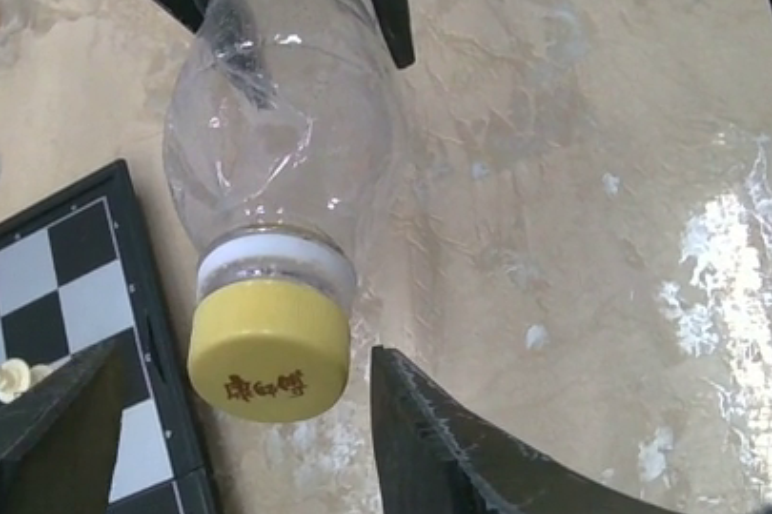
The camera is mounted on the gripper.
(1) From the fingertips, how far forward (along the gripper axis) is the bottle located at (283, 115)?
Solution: 4.0 centimeters
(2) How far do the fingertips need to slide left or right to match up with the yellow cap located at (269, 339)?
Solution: right by 0.6 centimeters
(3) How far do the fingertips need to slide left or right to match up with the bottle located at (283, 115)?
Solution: right by 0.8 centimeters
